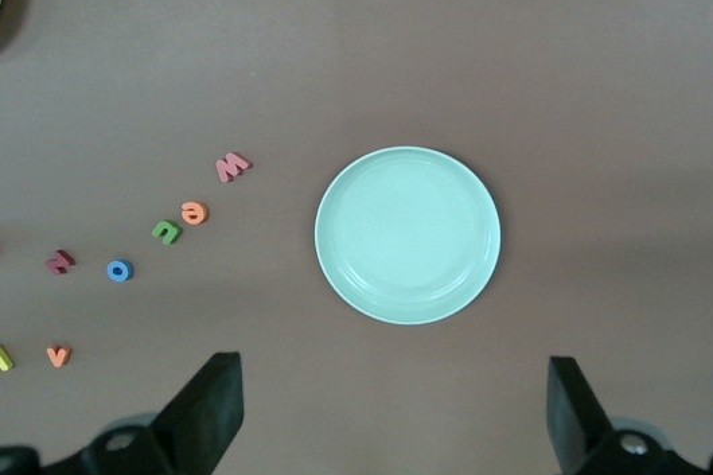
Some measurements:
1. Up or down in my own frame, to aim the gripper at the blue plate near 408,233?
Down.
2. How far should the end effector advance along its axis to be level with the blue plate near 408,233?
~40.9 centimeters.
